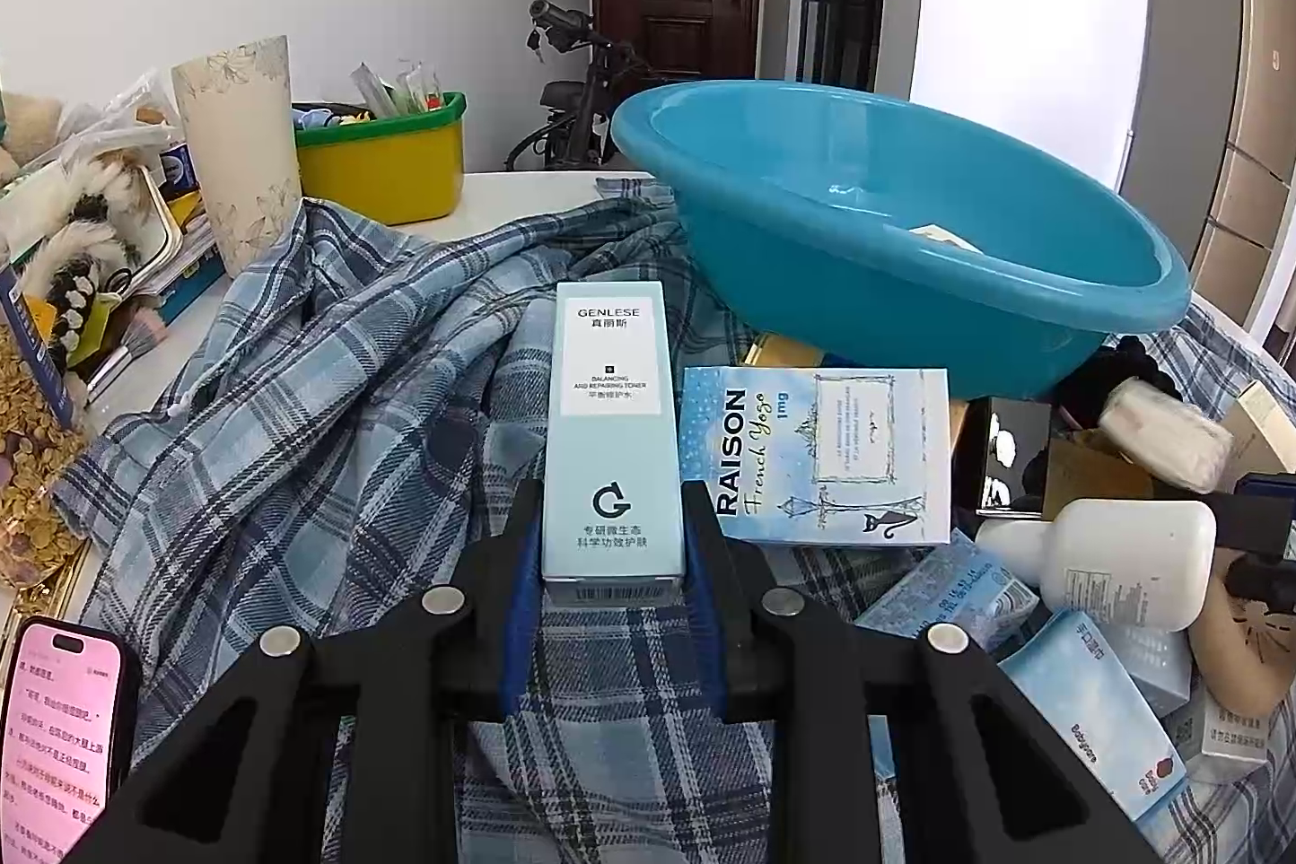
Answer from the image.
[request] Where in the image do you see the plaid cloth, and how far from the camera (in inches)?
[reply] [299, 395], 7 inches
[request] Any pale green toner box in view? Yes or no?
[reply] yes
